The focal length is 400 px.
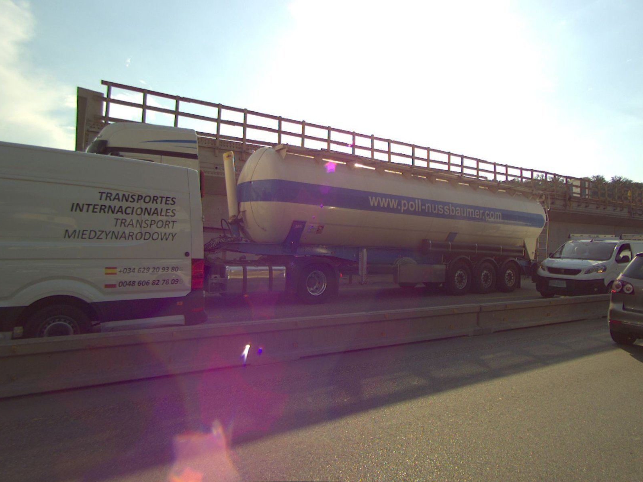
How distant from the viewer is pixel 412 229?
39.0ft

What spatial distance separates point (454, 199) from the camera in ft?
41.8

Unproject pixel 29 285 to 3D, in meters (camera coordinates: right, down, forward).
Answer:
(-3.31, 0.48, 4.31)

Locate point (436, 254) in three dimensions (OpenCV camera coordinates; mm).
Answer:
(3723, 425, 13110)

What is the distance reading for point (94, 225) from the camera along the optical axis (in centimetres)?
473

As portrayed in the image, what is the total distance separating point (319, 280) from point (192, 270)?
16.8 ft

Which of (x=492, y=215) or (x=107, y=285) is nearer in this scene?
(x=107, y=285)

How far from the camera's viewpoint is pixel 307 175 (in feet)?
31.8

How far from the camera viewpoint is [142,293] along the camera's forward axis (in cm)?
502

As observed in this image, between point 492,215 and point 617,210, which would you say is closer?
point 492,215

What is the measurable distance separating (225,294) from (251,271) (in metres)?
3.31

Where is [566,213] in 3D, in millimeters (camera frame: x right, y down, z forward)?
(18169, -1941, 30457)

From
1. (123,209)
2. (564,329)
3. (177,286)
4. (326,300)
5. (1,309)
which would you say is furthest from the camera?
(326,300)

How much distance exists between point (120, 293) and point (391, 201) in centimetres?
809

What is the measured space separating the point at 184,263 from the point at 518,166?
84.5ft

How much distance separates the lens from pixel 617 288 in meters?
5.91

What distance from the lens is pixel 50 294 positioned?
4456 mm

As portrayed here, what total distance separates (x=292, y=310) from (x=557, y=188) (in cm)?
2695

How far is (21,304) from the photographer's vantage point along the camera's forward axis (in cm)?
428

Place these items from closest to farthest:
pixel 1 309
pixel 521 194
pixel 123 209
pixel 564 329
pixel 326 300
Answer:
pixel 1 309 → pixel 123 209 → pixel 564 329 → pixel 326 300 → pixel 521 194

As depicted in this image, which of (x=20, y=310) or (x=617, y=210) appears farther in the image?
(x=617, y=210)

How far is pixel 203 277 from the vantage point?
18.0 ft

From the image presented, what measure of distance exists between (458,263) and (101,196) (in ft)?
35.5
